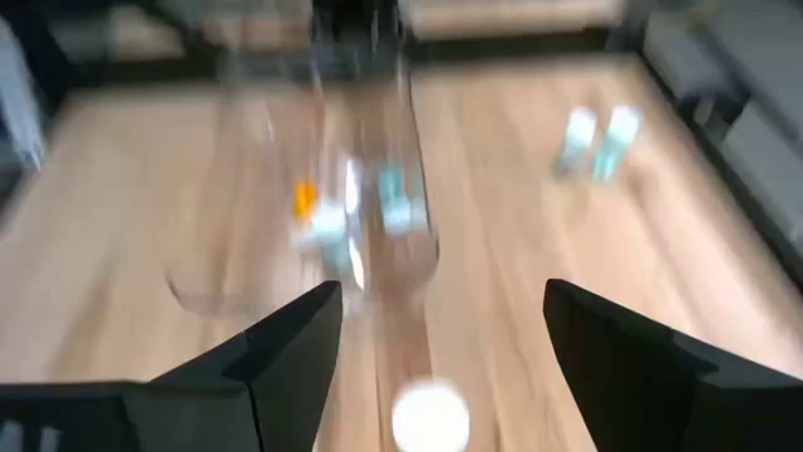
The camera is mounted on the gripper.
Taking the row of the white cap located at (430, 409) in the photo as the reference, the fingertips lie above it.
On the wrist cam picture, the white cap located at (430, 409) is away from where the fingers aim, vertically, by 13.7cm down.
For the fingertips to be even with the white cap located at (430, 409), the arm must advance 9.6cm.
